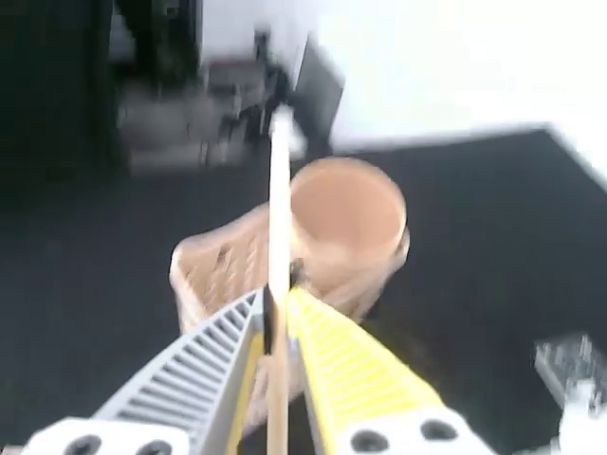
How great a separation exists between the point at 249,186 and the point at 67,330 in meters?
0.26

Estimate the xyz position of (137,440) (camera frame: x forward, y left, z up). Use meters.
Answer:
(0.070, 0.025, -0.035)

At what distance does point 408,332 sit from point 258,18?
1.25m

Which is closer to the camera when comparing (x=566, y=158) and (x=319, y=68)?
(x=566, y=158)

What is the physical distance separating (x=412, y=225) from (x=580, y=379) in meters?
0.24

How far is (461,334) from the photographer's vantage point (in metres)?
0.46

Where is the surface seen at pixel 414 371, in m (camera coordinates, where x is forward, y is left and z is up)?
(0.423, -0.119, -0.146)

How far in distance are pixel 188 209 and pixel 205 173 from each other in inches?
2.53

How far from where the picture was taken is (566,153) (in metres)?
0.74

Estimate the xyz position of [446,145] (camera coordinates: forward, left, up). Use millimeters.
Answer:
(688, -243, 121)

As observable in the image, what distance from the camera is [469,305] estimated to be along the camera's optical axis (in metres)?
0.49

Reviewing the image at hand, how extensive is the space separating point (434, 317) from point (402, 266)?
0.222 ft

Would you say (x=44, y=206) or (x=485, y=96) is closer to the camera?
(x=44, y=206)

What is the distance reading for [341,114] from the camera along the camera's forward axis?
1167 mm

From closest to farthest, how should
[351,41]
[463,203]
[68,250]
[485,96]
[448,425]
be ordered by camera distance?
[448,425]
[68,250]
[463,203]
[485,96]
[351,41]

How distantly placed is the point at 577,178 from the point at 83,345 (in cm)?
73.3

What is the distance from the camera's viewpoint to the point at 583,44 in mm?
639

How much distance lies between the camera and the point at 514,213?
608mm

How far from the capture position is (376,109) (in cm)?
104.6

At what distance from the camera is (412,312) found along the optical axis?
0.47 metres

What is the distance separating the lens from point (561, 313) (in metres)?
0.51

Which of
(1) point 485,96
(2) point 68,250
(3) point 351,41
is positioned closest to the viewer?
(2) point 68,250
